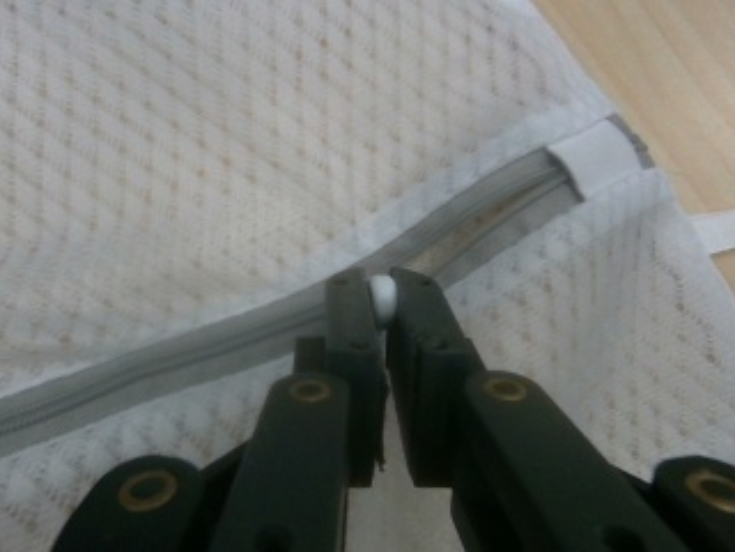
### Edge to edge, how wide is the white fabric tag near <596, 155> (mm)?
18 millimeters

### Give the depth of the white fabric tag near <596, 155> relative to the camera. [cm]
13.1 centimeters

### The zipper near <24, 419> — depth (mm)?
113 millimeters

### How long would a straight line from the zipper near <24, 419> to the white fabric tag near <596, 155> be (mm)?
155 millimeters

